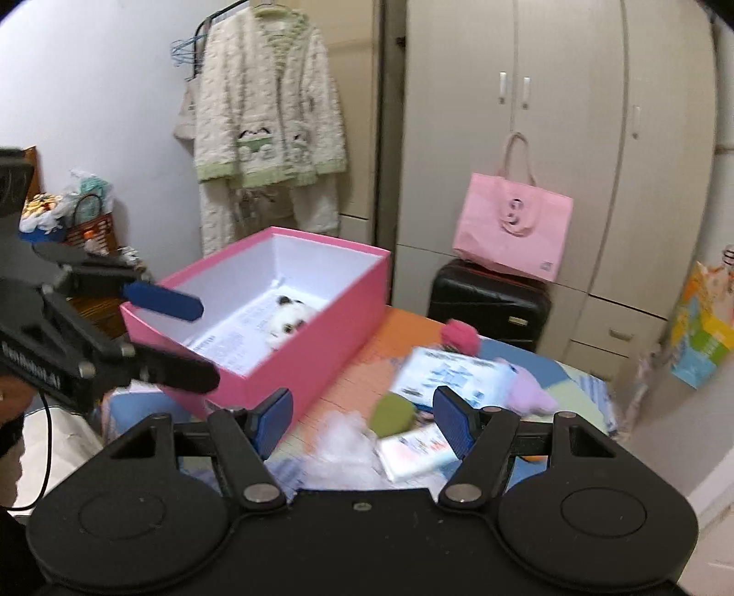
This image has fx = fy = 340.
Input: Tell me the distance between the pink tote at pixel (511,230) and the black suitcase at pixel (486,298).
Output: About 0.208 meters.
Input: Camera-to-surface at (603,393) range?
Output: About 0.384 meters.
Input: Camera distance of the black suitcase at pixel (486,298)?
Output: About 0.905 meters.
